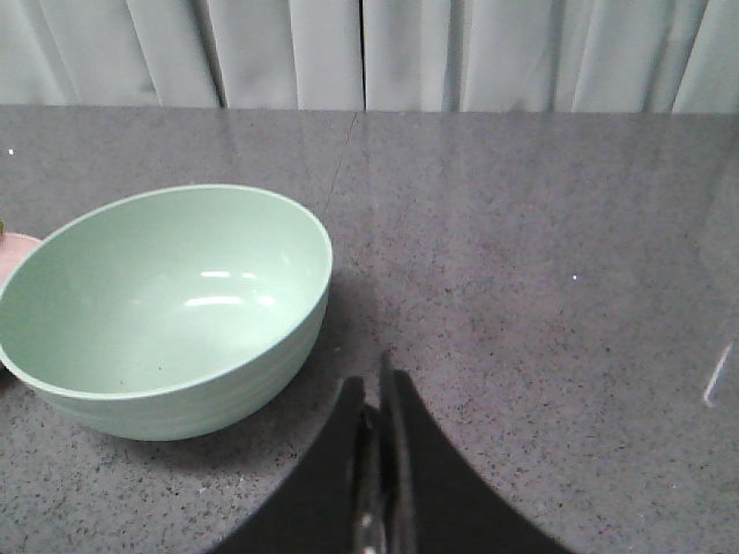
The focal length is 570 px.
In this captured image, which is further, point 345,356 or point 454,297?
point 454,297

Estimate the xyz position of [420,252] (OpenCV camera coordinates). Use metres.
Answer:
(0.049, -0.010, 0.507)

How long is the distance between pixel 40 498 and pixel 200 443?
93mm

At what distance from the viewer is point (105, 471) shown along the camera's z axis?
349 mm

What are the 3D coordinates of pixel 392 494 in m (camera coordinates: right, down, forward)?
(0.004, 0.035, 0.086)

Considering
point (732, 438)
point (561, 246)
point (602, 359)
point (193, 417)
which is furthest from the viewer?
point (561, 246)

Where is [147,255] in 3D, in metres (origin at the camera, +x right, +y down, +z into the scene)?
(-0.164, -0.006, 0.427)

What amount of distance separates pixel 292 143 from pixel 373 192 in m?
0.150

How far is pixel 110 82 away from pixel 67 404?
608 millimetres

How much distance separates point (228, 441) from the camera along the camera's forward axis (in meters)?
0.362

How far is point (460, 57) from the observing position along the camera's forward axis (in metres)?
0.701

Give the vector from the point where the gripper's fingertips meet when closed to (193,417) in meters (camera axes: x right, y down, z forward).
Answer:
(-0.093, 0.048, 0.181)

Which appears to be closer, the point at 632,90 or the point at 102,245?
the point at 102,245

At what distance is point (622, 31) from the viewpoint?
2.126 feet

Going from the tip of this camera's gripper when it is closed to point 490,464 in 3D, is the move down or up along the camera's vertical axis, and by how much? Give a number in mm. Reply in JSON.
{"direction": "down", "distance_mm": 88}

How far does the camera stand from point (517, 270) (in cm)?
48.1

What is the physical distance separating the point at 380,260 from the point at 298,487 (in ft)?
1.401

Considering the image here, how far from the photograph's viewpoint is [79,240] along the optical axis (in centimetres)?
39.3

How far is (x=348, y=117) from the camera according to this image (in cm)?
73.7

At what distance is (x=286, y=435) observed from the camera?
14.29 inches

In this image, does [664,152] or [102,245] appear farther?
[664,152]

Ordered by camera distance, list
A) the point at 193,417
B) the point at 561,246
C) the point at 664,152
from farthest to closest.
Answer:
the point at 664,152
the point at 561,246
the point at 193,417

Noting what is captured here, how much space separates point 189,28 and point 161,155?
0.167 metres

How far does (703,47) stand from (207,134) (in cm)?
58.9

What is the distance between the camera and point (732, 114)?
69.4 centimetres

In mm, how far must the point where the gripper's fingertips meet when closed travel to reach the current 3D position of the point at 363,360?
296

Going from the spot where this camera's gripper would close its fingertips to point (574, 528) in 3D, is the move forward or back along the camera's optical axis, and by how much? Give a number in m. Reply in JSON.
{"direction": "forward", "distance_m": 0.195}
